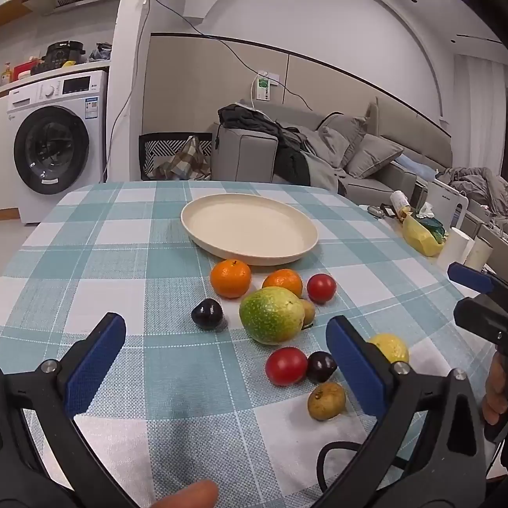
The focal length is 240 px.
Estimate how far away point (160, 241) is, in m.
0.316
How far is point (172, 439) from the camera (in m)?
0.115
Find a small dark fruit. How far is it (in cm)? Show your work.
Pixel: (206, 315)
Edges: (197, 325), (219, 303)
Span in pixels = √((219 − 197)² + (325 − 303)²) = 31 px
Physical span ≈ 2.6 cm
Distance = focal length × physical span ÷ span in pixels = 240 × 2.6 ÷ 31 = 20.1 cm
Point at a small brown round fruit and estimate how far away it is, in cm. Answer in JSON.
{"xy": [326, 401], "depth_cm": 12.5}
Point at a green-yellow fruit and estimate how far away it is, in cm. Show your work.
Pixel: (271, 313)
Edges: (245, 329), (300, 301)
Span in pixels = √((300 − 245)² + (329 − 301)²) = 62 px
Physical span ≈ 4.8 cm
Distance = focal length × physical span ÷ span in pixels = 240 × 4.8 ÷ 62 = 18.6 cm
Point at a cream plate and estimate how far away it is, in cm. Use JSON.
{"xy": [256, 230], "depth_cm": 35.7}
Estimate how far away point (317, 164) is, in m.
1.106
